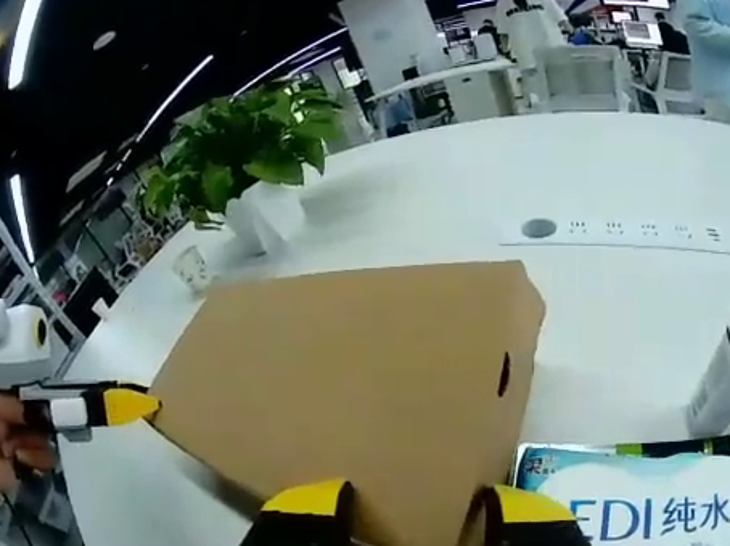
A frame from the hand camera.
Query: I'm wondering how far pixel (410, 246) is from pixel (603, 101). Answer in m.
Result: 1.786 meters
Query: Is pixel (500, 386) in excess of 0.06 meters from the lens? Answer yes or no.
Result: yes
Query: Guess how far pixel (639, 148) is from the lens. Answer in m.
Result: 0.422 meters
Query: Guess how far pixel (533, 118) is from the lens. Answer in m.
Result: 0.716 meters
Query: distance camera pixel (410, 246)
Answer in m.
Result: 0.421 meters
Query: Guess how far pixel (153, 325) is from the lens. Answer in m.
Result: 0.656 meters
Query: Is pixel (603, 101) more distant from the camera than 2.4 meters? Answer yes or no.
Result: no
